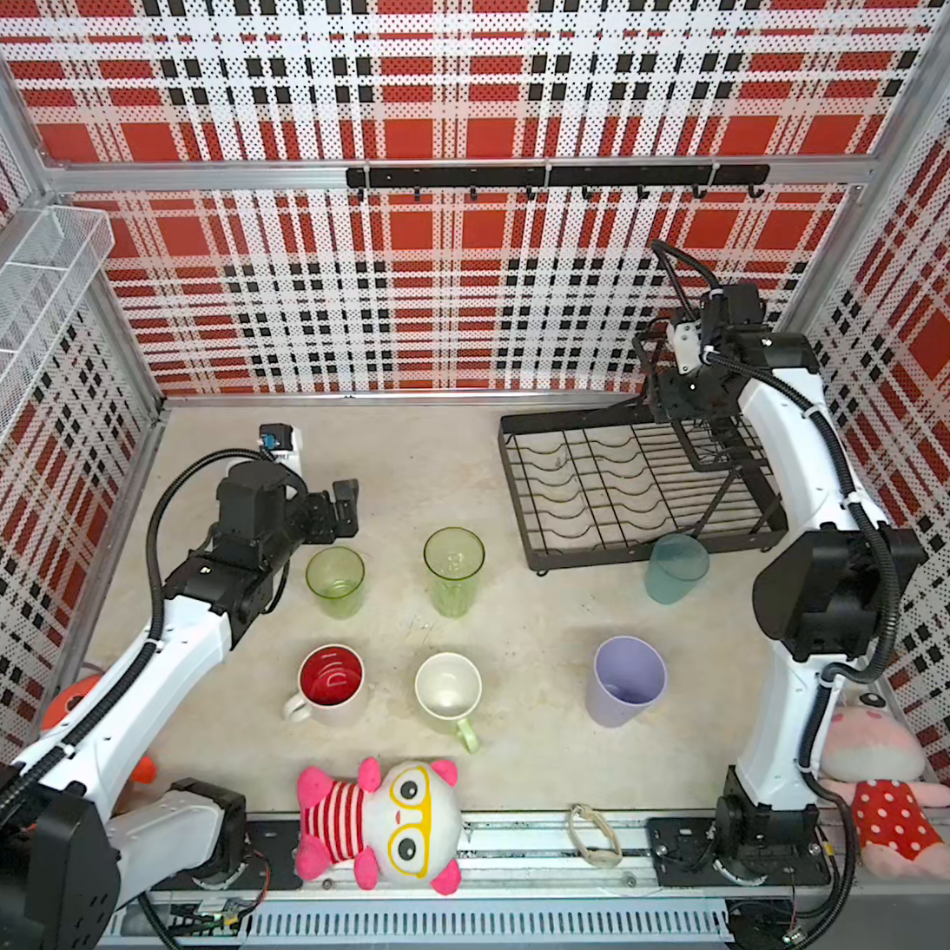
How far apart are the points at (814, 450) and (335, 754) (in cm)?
66.2
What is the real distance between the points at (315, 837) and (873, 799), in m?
0.647
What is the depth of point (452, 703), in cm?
86.5
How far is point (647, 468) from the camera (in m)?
1.099
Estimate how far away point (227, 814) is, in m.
0.651
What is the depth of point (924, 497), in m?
0.859
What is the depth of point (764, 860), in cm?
68.7
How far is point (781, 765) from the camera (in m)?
0.620
